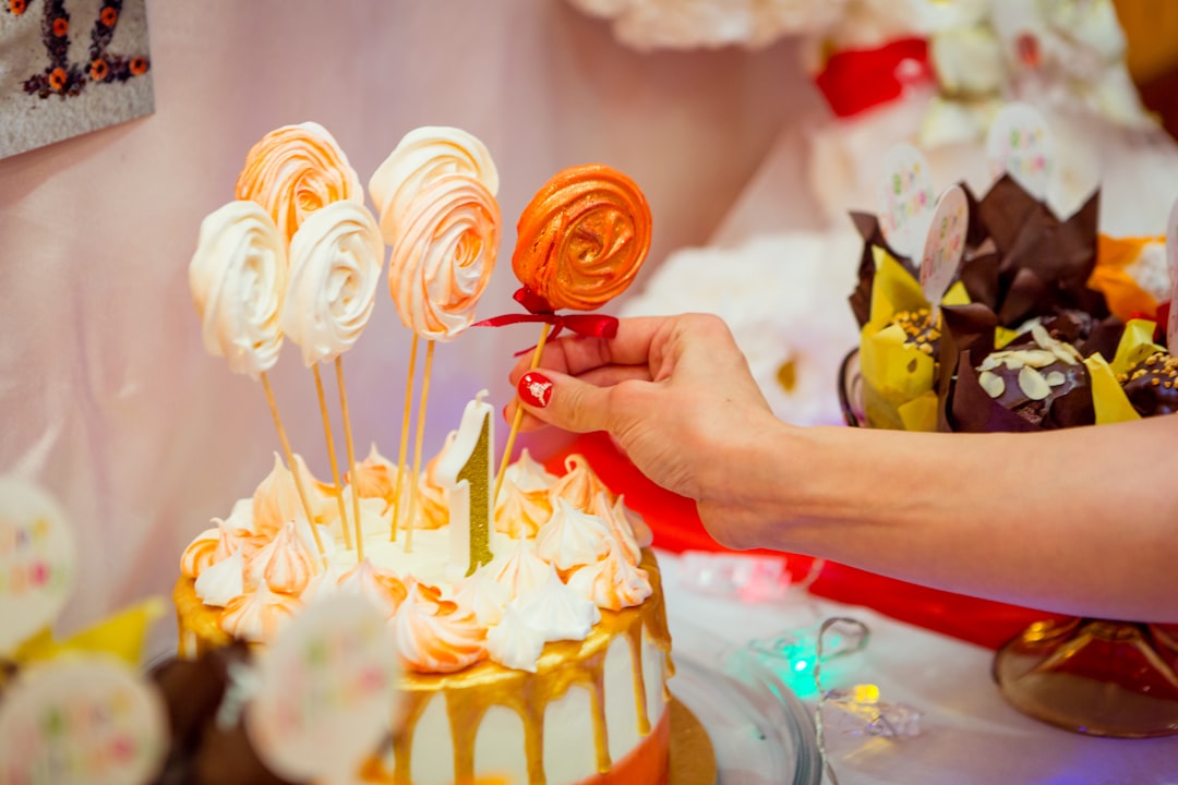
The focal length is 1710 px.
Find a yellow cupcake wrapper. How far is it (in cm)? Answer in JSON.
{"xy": [894, 358], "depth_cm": 80.2}
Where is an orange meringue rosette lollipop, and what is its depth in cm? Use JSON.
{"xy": [576, 255], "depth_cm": 73.9}
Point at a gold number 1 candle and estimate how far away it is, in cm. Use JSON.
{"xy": [470, 486], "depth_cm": 72.3}
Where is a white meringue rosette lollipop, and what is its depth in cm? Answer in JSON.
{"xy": [240, 286], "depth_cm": 64.3}
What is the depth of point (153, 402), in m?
0.829
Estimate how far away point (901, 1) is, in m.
1.071
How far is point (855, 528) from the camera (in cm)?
69.2
